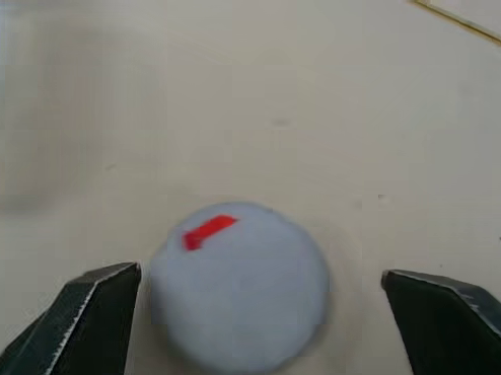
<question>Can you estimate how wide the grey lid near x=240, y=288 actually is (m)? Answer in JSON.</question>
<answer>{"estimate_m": 0.049}</answer>
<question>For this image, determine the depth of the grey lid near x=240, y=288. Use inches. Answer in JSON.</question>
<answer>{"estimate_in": 3.7}</answer>
